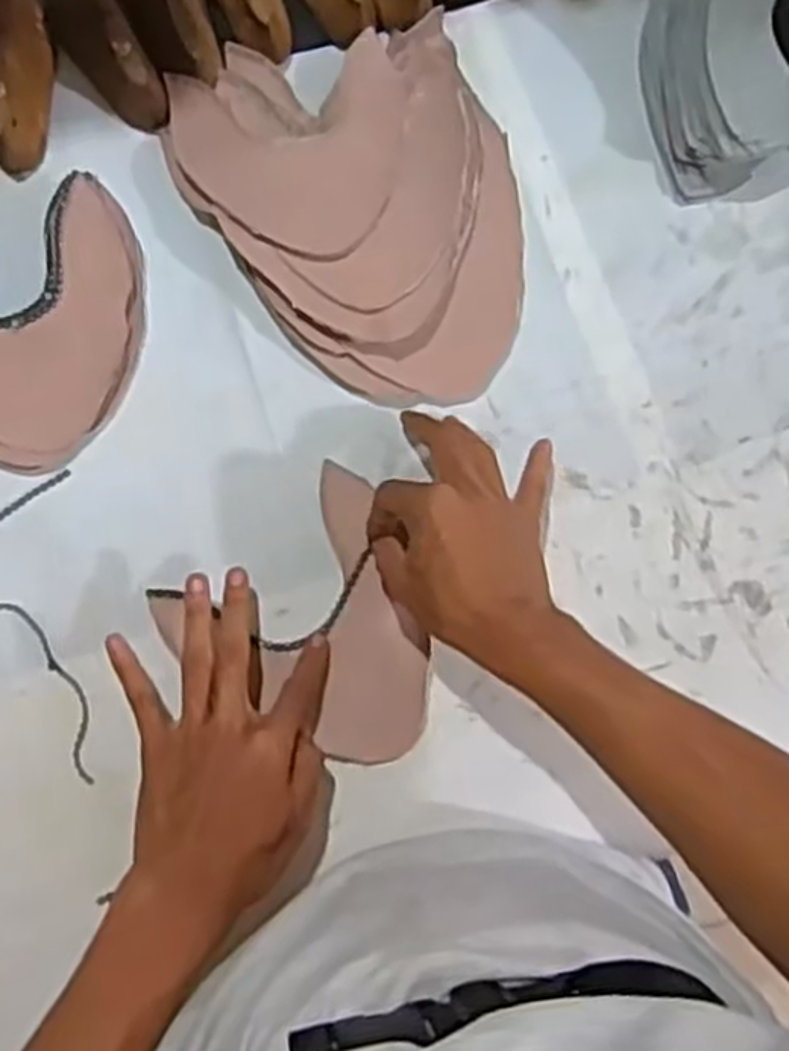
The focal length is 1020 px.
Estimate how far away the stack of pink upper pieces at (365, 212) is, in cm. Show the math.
Endpoints: (428, 15), (428, 406)
True span ~ 26.2 cm
Apparent span = 406 - 15 = 391 px
Distance = focal length * true span / apparent span = 1020 * 26.2 / 391 = 68.3 cm
